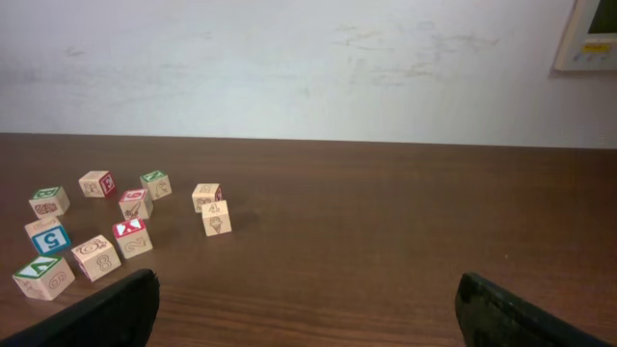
On which side of the pale outlined cube at pixel x=43, y=278 do the gripper's jaws appear in the photo, left or right?
right
In the photo, do the fingertips sit to the right or to the left of the pale block at pixel x=94, y=253?
right
In the photo, do the fingertips sit to the right or to the left of the blue-printed cube at pixel x=45, y=230?
right
